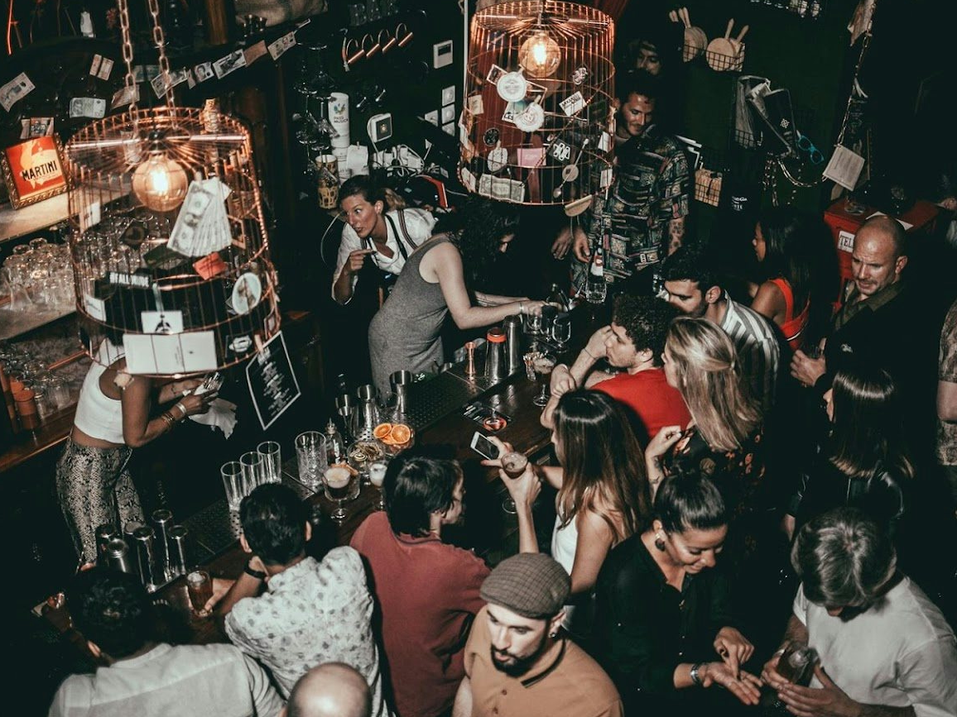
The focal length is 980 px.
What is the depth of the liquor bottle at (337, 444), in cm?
419.1
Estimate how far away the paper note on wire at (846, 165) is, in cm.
681.2
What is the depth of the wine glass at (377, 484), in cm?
409.8
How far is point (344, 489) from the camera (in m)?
3.996
